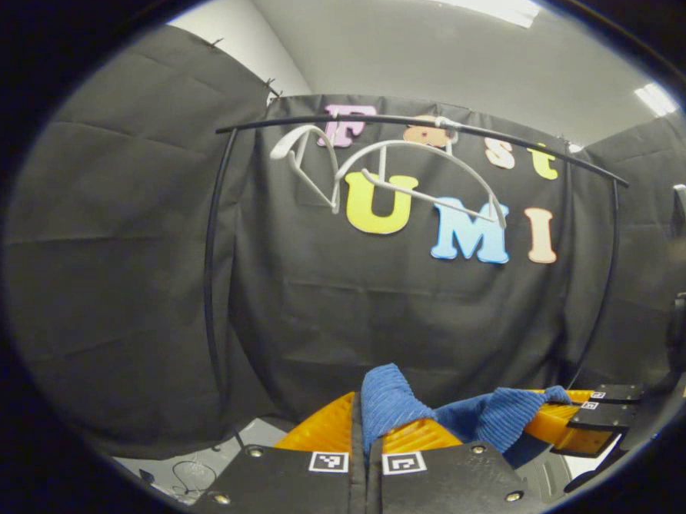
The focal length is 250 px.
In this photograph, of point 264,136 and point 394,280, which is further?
point 264,136

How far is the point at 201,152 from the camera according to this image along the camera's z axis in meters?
0.842

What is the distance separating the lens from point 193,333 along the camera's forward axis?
32.43 inches

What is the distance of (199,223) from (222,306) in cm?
40.8

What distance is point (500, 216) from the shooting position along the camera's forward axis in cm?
42.3

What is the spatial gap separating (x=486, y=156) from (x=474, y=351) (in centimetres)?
102.6

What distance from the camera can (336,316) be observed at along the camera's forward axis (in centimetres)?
94.2

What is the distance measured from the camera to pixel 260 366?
98.4 centimetres

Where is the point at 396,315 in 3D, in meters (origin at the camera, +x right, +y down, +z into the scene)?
(0.205, 0.258, 0.912)

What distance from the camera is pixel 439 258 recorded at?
3.050 feet

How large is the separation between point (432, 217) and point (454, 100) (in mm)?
2381

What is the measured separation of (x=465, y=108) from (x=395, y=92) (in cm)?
190.1

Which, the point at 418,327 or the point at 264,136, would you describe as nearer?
the point at 418,327

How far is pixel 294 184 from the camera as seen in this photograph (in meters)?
1.066

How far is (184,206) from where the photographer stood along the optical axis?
81.7cm

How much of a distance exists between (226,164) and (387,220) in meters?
0.687

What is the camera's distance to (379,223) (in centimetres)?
99.9

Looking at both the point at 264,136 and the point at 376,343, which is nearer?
the point at 376,343

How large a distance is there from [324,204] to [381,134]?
51.2cm

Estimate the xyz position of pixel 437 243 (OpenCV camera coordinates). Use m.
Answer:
(0.390, -0.063, 0.958)

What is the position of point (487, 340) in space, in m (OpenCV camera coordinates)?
(0.587, 0.393, 0.831)
